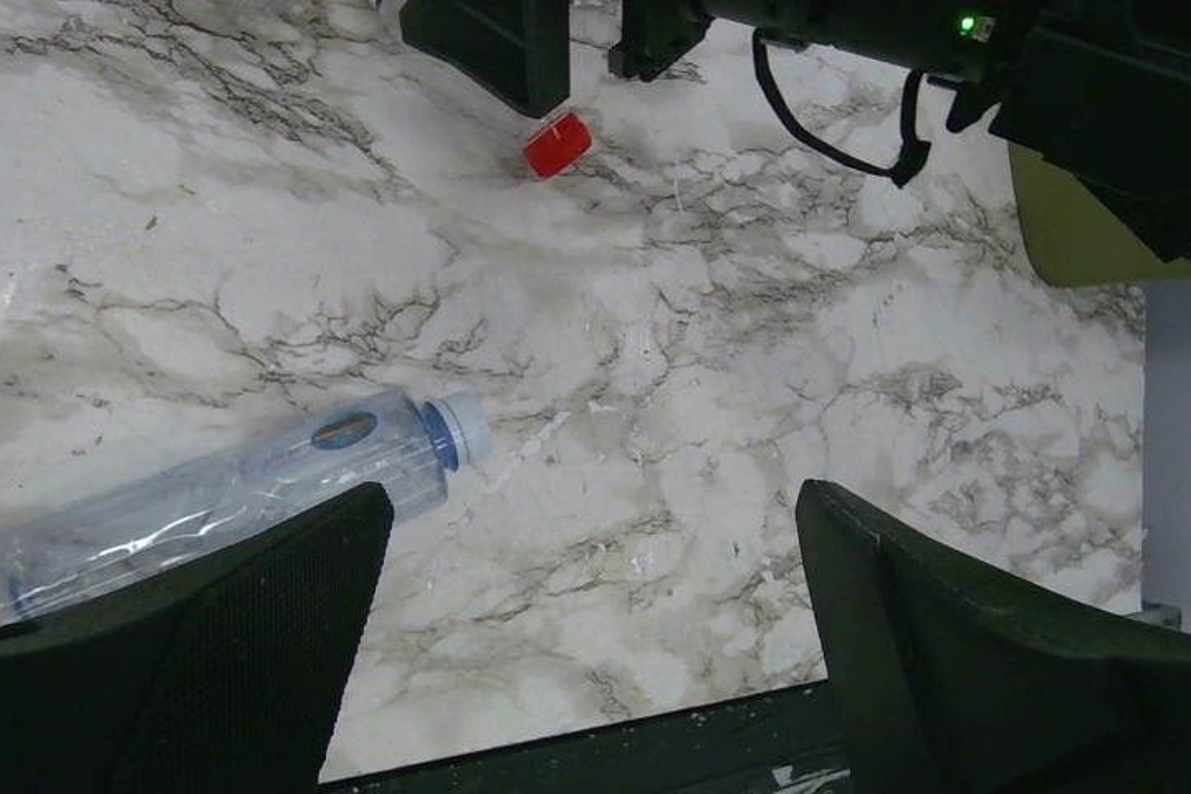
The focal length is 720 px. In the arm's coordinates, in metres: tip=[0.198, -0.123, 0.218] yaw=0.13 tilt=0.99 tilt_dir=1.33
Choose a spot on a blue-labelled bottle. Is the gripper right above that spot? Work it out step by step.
Blue-labelled bottle: at (48, 563)
Where the gripper would land: (405, 457)
Error right in the image ≈ -0.120 m
Error up in the image ≈ -0.034 m
Image right, in the arm's axes = (cos(yaw), sin(yaw)) = (cos(0.13), sin(0.13)) = (0.992, 0.130)
Image up, in the arm's axes = (-sin(yaw), cos(yaw)) = (-0.130, 0.992)
Move = error right · image right + error up · image up = -0.120 · (0.992, 0.130) + (-0.034) · (-0.130, 0.992) = (-0.115, -0.049) m
Goal = tip + move = (0.198, -0.123) + (-0.115, -0.049) = (0.083, -0.172) m
Length of the move = √((-0.115)² + (-0.049)²) = 0.125 m
Lined up (within 0.02 m)? 0.125 ≥ 0.02, so no
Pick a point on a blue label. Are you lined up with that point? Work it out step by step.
Blue label: at (349, 429)
Where the gripper would land: (405, 457)
Error right in the image ≈ -0.017 m
Error up in the image ≈ 0.011 m
Image right, in the arm's axes = (cos(yaw), sin(yaw)) = (cos(0.13), sin(0.13)) = (0.992, 0.130)
Image up, in the arm's axes = (-sin(yaw), cos(yaw)) = (-0.130, 0.992)
Move = error right · image right + error up · image up = -0.017 · (0.992, 0.130) + 0.011 · (-0.130, 0.992) = (-0.018, 0.009) m
Goal = tip + move = (0.198, -0.123) + (-0.018, 0.009) = (0.180, -0.114) m
Length of the move = √((-0.018)² + 0.009²) = 0.02012 m
Lined up (within 0.02 m)? 0.02012 ≥ 0.02, so no
